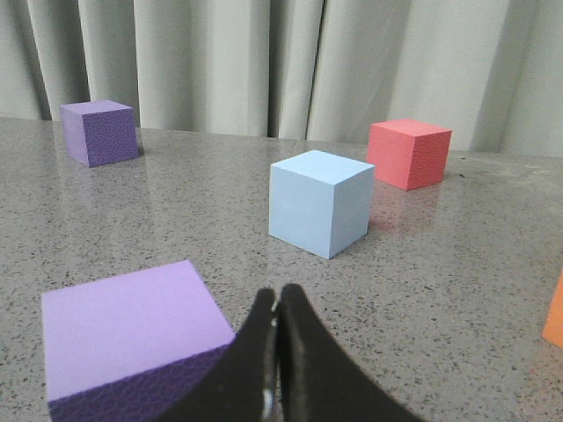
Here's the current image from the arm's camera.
Prompt: What's the distance to the spot at (x=420, y=319) from the camera position? Roughly is fine.
Response: Approximately 10 inches.

Prompt: Is the spot at (x=504, y=112) nearer the camera than the spot at (x=539, y=276), or is it the reverse?
Response: The spot at (x=539, y=276).

Prompt: Can you tell how far the spot at (x=337, y=237) is from the camera? Roughly is fine.
Response: Approximately 13 inches.

